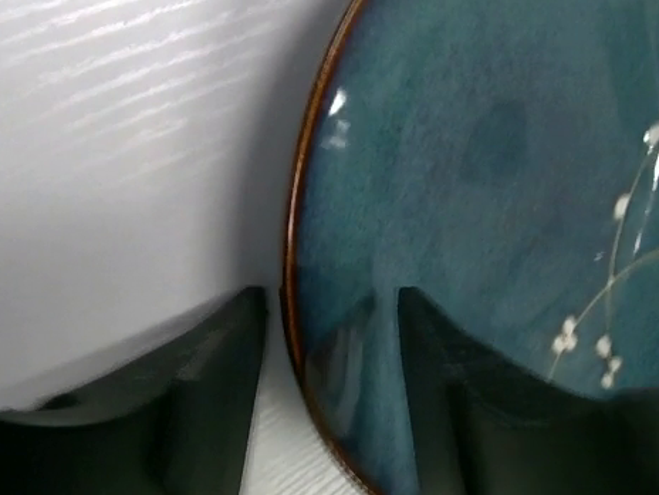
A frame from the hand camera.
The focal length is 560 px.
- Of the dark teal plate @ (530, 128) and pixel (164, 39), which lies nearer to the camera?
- Pretty sure it's pixel (164, 39).
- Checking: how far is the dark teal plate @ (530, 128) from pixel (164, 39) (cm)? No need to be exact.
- roughly 12 centimeters
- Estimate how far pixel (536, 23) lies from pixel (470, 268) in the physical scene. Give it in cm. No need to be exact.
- My estimate is 8 centimeters.
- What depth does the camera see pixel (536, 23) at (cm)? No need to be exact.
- Close to 16 centimeters.
